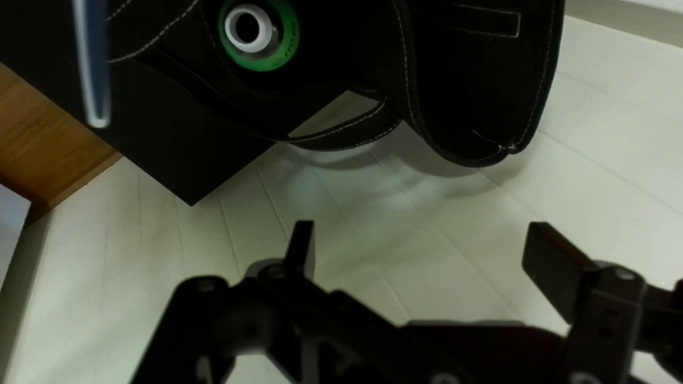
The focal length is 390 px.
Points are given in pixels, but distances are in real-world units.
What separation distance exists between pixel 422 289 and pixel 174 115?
1.343 feet

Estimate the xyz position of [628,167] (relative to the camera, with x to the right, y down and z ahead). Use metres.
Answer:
(0.290, -0.027, 0.401)

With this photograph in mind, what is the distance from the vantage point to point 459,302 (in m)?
0.390

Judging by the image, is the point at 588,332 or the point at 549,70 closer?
the point at 588,332

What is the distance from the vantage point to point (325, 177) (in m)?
0.581

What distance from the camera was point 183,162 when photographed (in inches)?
23.53

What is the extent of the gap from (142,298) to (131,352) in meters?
0.087

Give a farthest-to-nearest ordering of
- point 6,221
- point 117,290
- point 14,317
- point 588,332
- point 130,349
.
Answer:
point 6,221 > point 14,317 > point 117,290 > point 130,349 > point 588,332

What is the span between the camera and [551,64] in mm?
352

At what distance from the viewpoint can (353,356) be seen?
0.080 metres

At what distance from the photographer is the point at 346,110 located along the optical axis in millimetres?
648

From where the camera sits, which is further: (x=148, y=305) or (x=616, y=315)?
(x=148, y=305)

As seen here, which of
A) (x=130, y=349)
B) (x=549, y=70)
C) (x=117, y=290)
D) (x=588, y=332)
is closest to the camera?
(x=588, y=332)

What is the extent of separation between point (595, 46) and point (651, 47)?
0.061 metres

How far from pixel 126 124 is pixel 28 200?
1.931 ft

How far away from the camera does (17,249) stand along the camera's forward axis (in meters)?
0.933

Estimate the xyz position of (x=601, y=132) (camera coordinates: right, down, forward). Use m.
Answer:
(0.287, -0.068, 0.437)

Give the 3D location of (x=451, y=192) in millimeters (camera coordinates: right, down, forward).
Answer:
(129, -2, 471)

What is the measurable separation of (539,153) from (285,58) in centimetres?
31.1

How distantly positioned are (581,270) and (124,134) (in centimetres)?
57.1

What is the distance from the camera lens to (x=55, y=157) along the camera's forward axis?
3.102 feet

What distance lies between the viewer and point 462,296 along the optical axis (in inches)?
15.42

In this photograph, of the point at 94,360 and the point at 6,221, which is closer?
the point at 94,360
